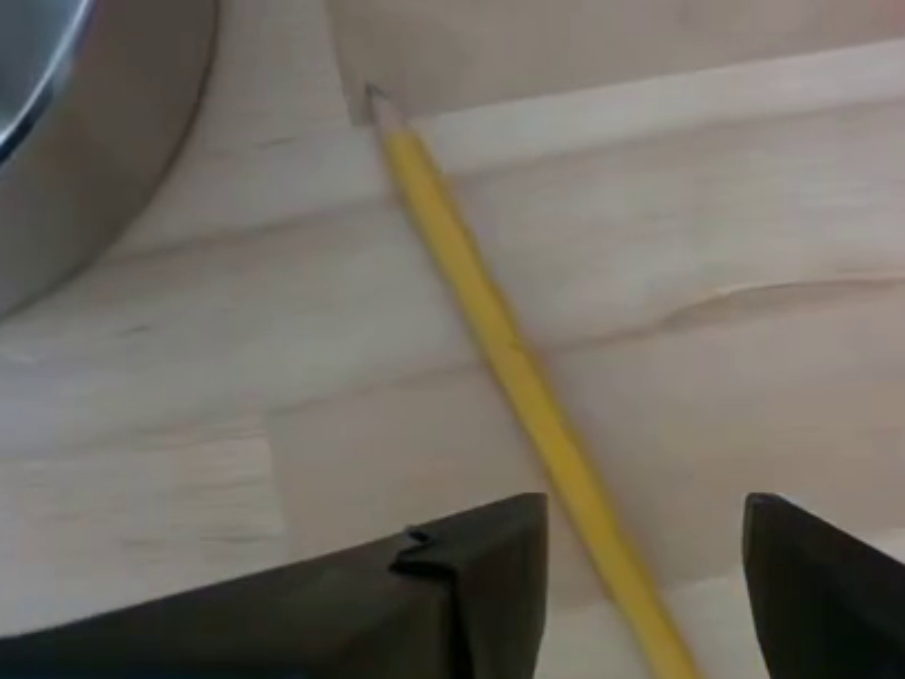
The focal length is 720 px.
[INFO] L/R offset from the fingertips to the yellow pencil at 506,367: left: 1.9 cm
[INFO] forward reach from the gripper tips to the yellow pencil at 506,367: 2.7 cm
